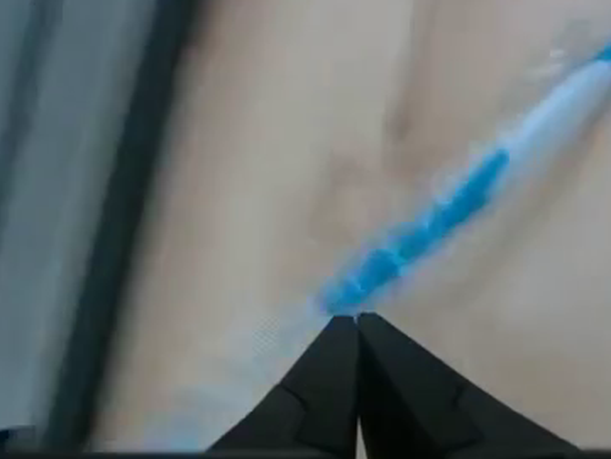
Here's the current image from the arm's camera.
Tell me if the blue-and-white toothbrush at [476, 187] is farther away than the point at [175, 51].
nope

